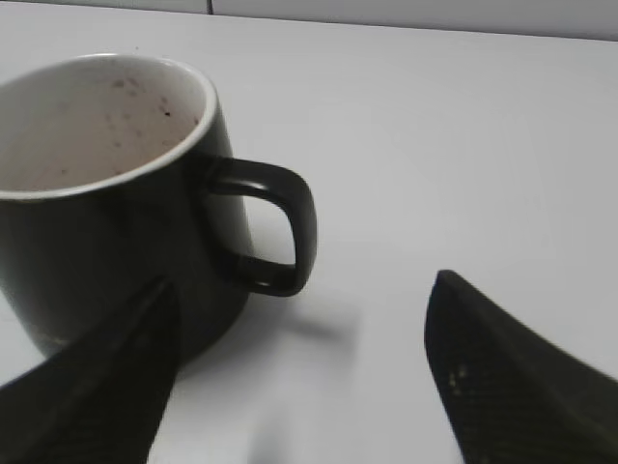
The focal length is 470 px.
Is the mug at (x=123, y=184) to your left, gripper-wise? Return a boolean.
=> True
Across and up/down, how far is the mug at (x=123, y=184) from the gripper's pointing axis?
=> Left 1.8 inches, up 1.2 inches
